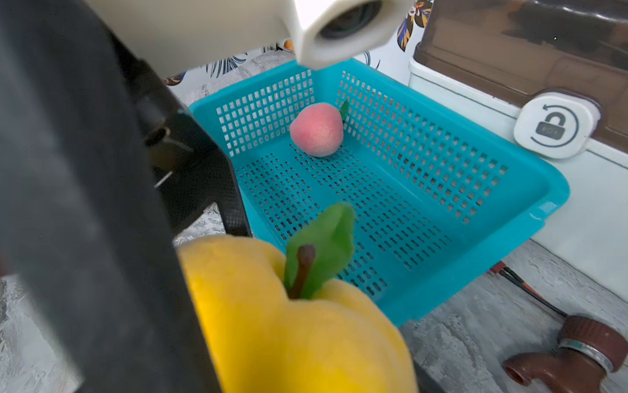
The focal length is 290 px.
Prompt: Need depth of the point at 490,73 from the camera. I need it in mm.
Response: 329 millimeters.

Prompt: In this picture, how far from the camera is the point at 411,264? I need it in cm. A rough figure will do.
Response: 36 centimeters.

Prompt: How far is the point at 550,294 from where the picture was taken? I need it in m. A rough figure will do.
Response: 0.35 meters.

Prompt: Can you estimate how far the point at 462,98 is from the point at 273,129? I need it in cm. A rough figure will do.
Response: 26 centimeters.

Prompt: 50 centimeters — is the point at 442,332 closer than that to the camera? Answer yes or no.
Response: Yes.

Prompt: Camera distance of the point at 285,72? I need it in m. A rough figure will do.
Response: 0.45 meters.

